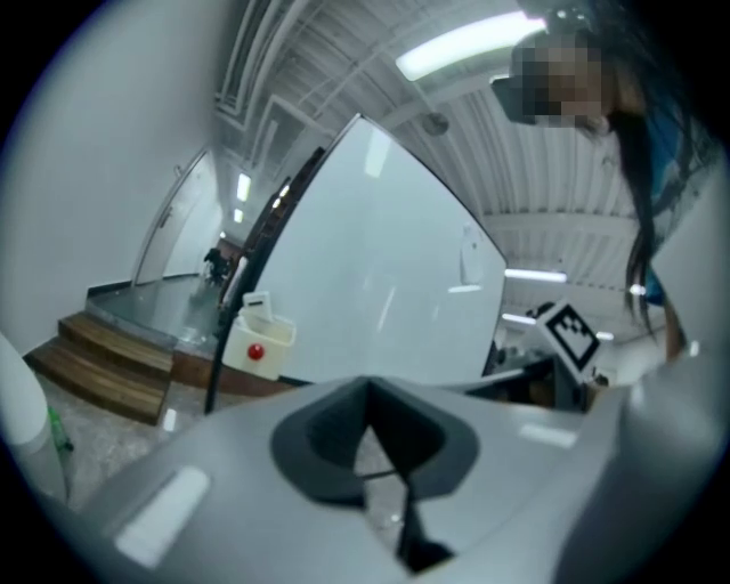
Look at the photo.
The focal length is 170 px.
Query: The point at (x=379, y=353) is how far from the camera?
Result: roughly 0.542 metres
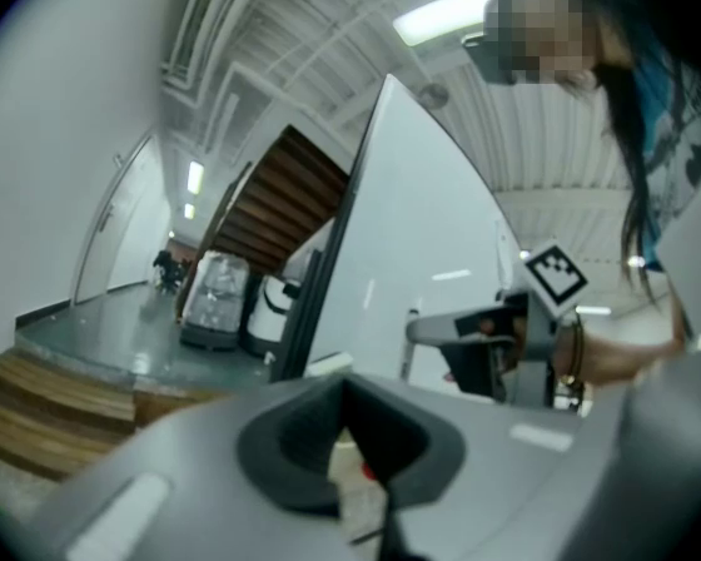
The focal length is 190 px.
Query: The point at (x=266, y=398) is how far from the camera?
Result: roughly 0.066 metres
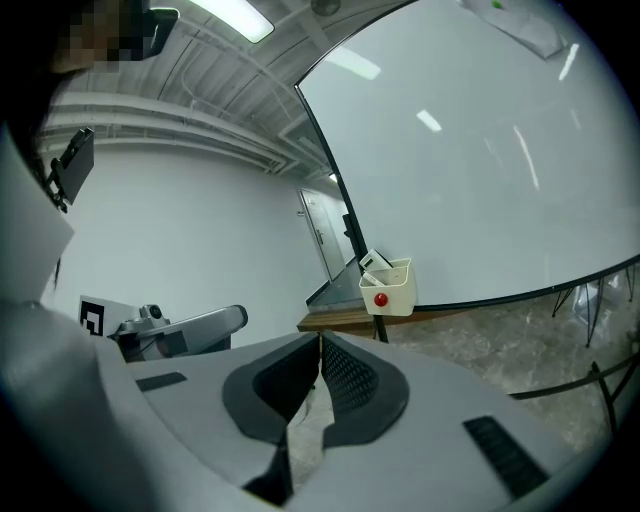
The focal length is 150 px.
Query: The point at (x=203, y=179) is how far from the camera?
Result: roughly 1.439 metres
